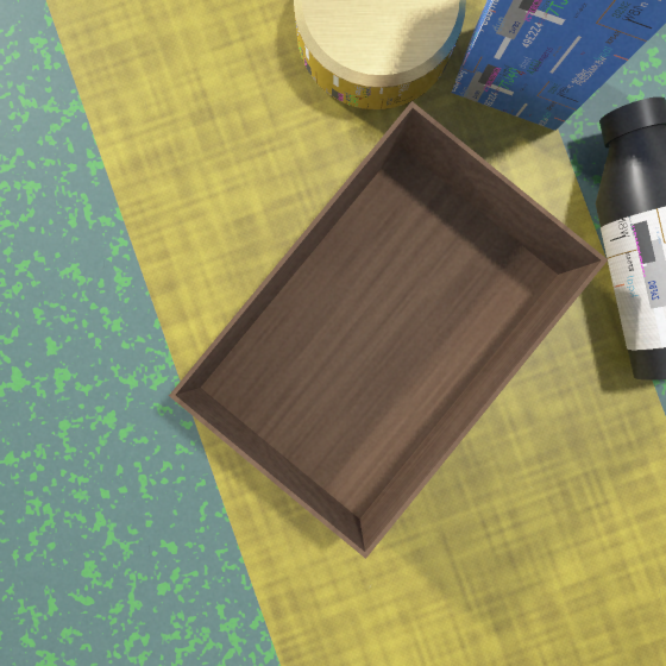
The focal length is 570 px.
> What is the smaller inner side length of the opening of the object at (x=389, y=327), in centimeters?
about 11 cm
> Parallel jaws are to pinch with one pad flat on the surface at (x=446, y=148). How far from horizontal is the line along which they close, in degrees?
about 0°
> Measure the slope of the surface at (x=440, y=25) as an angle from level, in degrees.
about 0°
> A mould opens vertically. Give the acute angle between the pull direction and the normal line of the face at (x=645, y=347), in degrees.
about 72°
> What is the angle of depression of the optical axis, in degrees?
about 88°
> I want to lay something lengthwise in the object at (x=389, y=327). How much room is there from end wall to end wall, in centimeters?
about 17 cm
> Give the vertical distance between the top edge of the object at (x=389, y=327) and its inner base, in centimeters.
about 5 cm
